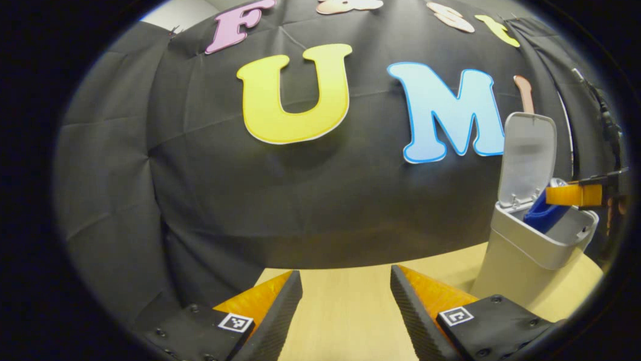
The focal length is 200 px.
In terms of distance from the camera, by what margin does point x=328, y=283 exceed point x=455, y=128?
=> 0.089 m
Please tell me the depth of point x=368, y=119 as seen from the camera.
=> 0.462 m
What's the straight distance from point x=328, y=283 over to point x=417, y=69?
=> 0.762 m
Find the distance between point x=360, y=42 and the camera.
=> 0.430 m
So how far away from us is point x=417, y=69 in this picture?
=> 0.413 m
